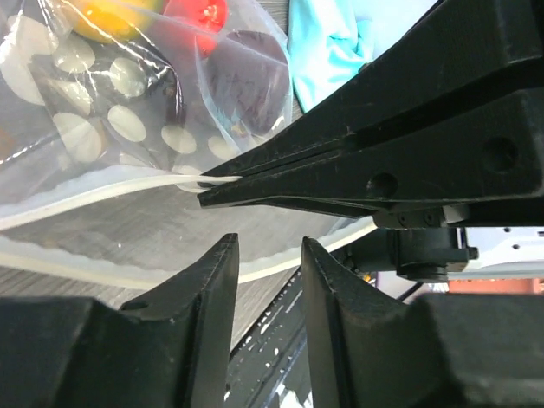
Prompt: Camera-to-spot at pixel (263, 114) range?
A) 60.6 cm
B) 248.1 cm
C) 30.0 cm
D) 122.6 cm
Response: C) 30.0 cm

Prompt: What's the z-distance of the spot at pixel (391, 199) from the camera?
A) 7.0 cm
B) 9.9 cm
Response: B) 9.9 cm

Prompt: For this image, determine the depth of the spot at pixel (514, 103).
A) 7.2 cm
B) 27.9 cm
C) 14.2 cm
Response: A) 7.2 cm

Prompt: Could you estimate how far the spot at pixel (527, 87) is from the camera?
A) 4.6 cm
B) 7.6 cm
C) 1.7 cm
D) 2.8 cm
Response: B) 7.6 cm

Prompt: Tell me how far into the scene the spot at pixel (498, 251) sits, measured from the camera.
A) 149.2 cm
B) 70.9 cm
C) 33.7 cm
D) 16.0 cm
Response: C) 33.7 cm

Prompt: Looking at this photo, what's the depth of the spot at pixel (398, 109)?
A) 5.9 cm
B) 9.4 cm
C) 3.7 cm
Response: B) 9.4 cm

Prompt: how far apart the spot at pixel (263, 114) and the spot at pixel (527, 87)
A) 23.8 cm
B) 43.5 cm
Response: A) 23.8 cm

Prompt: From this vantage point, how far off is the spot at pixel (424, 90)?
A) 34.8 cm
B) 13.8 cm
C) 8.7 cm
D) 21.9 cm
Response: C) 8.7 cm

